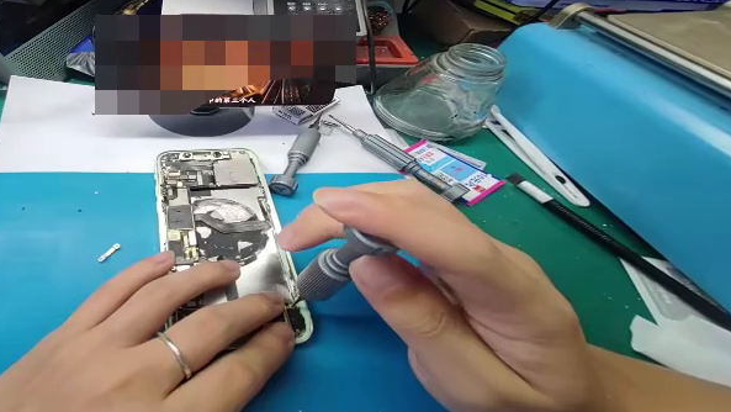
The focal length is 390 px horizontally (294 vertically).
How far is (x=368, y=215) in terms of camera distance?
0.133 m

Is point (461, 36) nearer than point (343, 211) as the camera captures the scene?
No

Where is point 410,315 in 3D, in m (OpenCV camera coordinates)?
(0.011, 0.044, 0.163)

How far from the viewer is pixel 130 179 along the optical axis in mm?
230

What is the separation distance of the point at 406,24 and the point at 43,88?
1.447ft

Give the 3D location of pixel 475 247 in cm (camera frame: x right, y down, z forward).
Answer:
(2.7, 1.3, 14.3)

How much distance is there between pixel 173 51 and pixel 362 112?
17.1 cm

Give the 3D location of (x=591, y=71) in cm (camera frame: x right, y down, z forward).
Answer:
(14.1, -12.0, 32.1)

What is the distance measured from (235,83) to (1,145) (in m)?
0.180

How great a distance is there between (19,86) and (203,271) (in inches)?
8.73

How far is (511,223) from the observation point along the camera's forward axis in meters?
0.323

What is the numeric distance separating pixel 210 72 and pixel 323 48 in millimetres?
88

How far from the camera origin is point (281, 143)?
29.6 cm

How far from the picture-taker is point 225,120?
28.8 cm

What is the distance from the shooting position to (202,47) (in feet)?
0.772

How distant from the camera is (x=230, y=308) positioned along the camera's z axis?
0.185 meters

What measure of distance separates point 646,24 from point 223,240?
32.5cm

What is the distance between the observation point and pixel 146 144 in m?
0.249

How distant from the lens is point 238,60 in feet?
0.821
